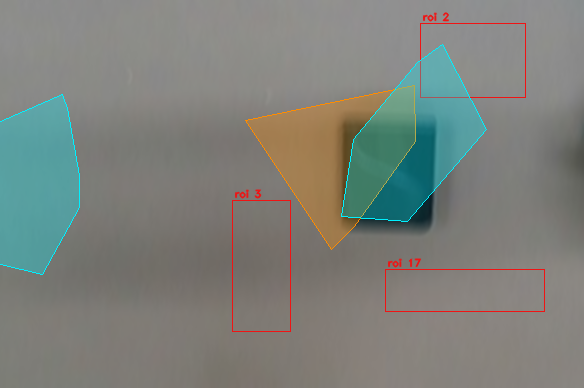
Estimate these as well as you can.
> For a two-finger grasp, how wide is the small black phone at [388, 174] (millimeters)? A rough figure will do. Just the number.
72
